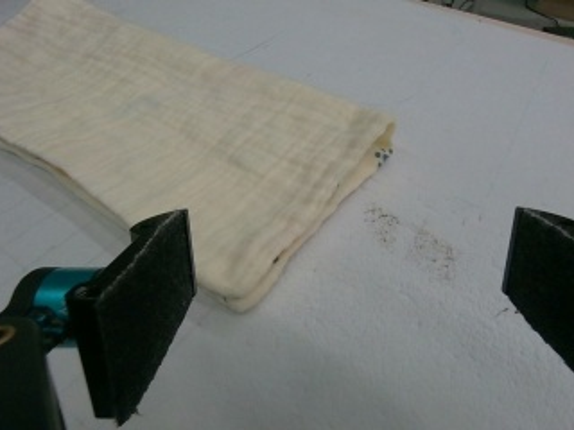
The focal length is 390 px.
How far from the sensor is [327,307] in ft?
0.523

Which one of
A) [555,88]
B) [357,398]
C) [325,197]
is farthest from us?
[555,88]

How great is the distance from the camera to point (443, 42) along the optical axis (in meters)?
0.330

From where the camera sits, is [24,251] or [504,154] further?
[504,154]

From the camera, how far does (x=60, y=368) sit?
0.144m

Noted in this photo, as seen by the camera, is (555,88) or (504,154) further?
(555,88)

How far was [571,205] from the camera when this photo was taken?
199 mm

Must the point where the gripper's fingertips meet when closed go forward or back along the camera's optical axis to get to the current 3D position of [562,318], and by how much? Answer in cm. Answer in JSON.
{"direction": "back", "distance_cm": 3.6}

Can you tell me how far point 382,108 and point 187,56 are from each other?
5.68 inches

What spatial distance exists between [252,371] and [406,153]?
15.1 cm

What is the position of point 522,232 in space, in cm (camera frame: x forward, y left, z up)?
(8.8, -5.5, -0.4)

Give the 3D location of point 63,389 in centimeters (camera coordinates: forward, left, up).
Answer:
(13.9, 7.7, -6.1)

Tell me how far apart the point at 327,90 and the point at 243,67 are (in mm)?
60

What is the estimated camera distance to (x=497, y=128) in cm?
24.5

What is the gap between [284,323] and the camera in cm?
15.5

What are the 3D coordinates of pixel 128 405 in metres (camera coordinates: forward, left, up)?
(0.071, 0.028, -0.034)

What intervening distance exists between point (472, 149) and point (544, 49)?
0.180 meters

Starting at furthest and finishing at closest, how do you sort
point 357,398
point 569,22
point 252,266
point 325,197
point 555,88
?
point 569,22 > point 555,88 > point 325,197 > point 252,266 > point 357,398

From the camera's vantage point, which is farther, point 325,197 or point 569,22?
point 569,22

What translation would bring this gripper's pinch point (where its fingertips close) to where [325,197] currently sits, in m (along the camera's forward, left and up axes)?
(0.076, -0.004, 0.015)

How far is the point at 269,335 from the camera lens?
0.497ft

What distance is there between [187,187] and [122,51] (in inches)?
5.97

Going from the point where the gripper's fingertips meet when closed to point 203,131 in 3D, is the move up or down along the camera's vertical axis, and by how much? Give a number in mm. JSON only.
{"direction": "up", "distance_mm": 57}

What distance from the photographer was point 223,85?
266 millimetres

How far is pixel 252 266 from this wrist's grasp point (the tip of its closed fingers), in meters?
0.061

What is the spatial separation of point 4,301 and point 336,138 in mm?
169

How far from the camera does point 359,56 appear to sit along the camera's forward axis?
30.9 cm
